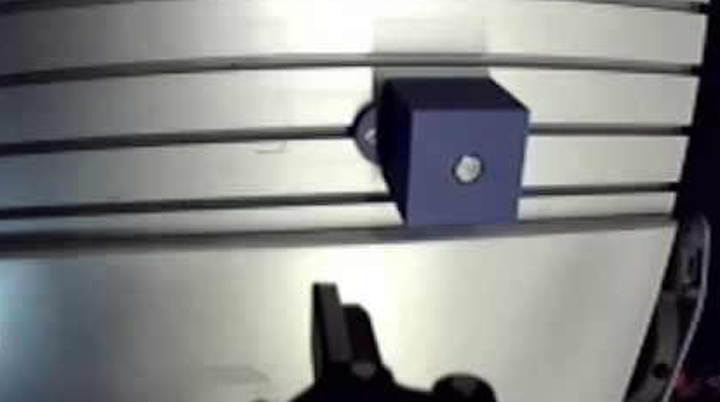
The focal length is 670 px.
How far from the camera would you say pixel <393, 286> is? 50.0 centimeters
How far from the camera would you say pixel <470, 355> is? 54.4 centimeters
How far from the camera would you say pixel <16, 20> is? 37.8 centimeters
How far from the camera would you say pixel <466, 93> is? 41.5 centimeters
